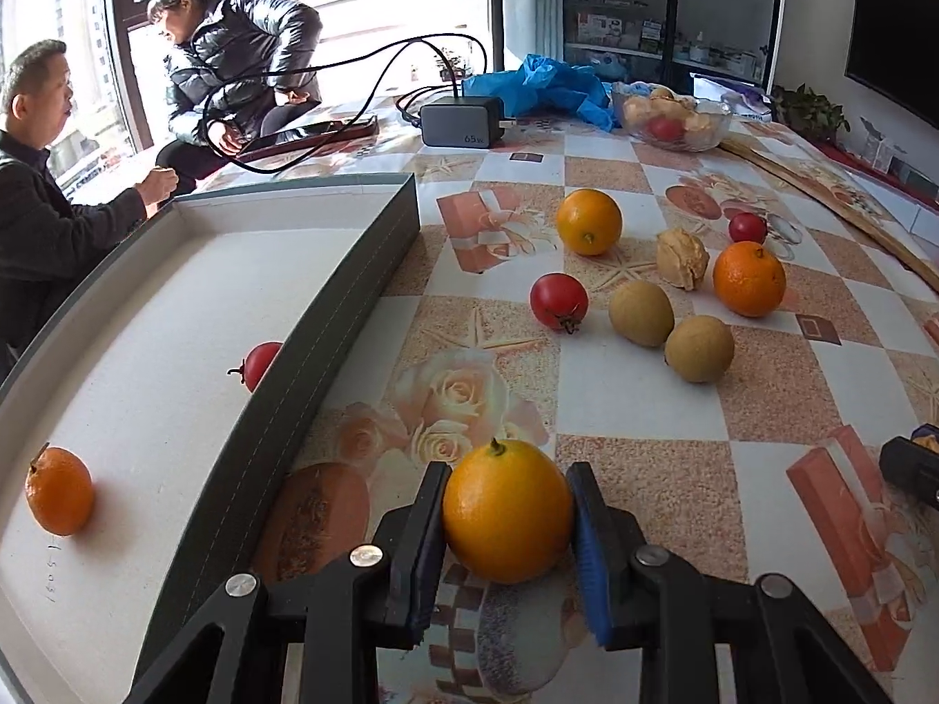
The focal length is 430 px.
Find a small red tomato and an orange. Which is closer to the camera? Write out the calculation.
Small red tomato: pixel (558, 296), depth ≈ 16.3 cm
Orange: pixel (508, 511), depth ≈ 9.0 cm
Depths: 9.0 < 16.3
Closer to the camera: orange
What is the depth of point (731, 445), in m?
0.137
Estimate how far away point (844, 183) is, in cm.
33.4
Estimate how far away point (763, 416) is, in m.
0.144
